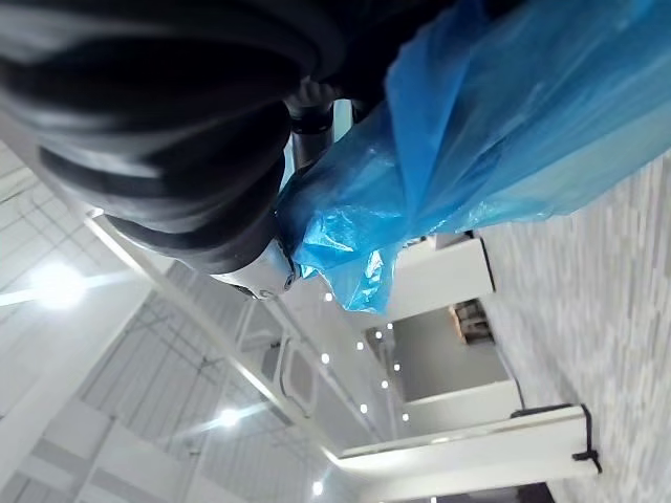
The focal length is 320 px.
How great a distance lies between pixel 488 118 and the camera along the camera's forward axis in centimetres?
6.3

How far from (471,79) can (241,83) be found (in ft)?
0.151

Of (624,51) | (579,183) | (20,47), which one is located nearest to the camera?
(20,47)

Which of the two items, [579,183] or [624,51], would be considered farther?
[579,183]

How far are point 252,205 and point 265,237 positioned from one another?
0.016 m

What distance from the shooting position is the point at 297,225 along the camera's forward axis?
87 millimetres

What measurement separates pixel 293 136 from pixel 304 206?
0.037 metres

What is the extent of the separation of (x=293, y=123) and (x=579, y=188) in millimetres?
83

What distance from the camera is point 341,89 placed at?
6.3 centimetres

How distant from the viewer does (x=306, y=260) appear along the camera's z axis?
91 millimetres

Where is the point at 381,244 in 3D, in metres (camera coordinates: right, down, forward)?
(0.015, -0.005, 0.085)

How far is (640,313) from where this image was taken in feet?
4.439

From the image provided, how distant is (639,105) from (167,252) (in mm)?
98

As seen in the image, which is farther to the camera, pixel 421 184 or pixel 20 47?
pixel 421 184

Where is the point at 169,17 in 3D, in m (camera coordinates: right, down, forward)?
(-0.016, -0.026, 0.033)

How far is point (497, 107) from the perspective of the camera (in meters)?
0.062

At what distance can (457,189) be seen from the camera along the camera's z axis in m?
0.073

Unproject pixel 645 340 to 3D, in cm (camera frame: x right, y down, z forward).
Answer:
(141.0, 34.4, 137.2)

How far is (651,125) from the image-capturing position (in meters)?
0.067

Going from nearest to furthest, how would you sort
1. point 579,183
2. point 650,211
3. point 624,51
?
point 624,51, point 579,183, point 650,211

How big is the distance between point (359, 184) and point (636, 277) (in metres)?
1.777

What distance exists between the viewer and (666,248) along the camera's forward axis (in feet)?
3.584

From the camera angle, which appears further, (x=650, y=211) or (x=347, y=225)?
(x=650, y=211)
